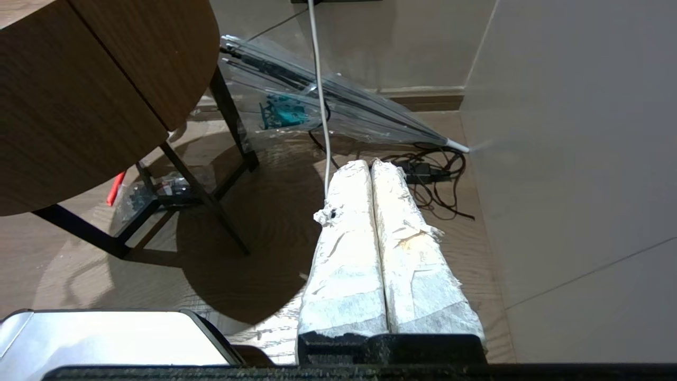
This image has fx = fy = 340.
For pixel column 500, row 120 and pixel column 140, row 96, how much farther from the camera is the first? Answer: 33.3 cm.
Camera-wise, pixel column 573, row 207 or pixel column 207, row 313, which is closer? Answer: Pixel column 573, row 207.
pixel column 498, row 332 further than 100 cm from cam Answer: No.
